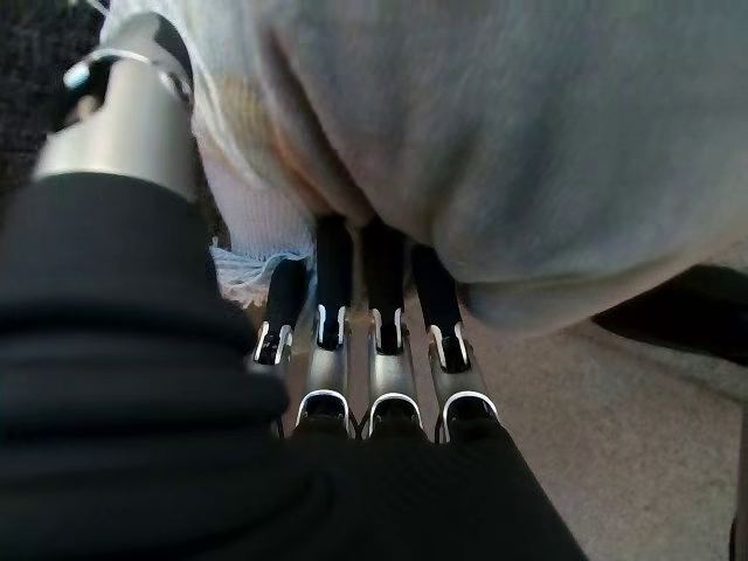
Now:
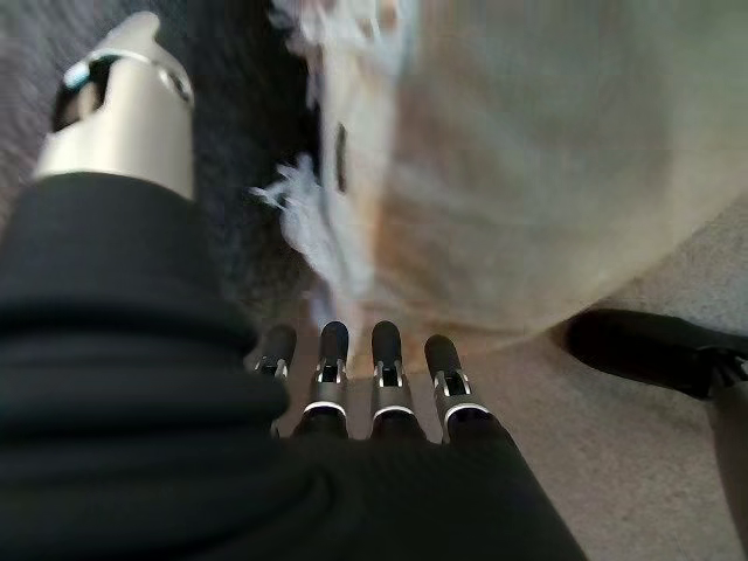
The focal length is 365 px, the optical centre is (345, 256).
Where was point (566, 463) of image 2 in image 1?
[578, 443]
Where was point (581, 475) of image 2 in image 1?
[595, 457]
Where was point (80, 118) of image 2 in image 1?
on the gripper
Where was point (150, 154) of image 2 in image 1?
on the gripper
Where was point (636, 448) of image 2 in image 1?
[665, 428]
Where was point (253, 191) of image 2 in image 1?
moved
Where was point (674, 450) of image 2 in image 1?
[713, 431]
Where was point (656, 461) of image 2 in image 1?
[689, 443]
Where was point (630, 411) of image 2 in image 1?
[660, 385]
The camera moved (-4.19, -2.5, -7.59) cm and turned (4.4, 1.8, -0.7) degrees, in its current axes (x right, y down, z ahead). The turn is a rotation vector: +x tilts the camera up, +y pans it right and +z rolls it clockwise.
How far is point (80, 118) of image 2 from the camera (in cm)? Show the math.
Same point in image 1: it moves with the camera, so can't triangulate
Estimated depth ≈ 5.9 cm
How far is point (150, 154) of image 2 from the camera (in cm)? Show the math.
Same point in image 1: it moves with the camera, so can't triangulate
Estimated depth ≈ 6.2 cm
